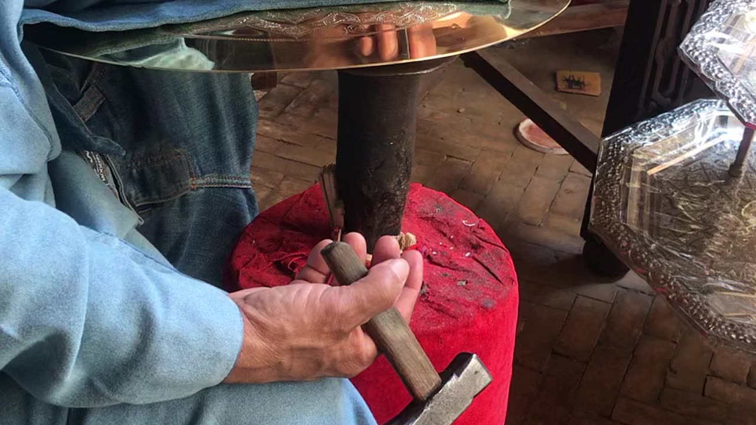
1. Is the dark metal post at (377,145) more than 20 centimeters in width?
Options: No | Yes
No
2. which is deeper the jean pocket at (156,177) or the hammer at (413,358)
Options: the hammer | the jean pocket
the jean pocket
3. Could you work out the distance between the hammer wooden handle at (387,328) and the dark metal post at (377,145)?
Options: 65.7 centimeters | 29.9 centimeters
29.9 centimeters
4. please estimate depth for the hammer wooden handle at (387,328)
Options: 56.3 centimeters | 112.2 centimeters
112.2 centimeters
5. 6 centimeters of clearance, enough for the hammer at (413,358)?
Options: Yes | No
No
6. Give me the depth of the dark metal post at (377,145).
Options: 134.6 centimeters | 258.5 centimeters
134.6 centimeters
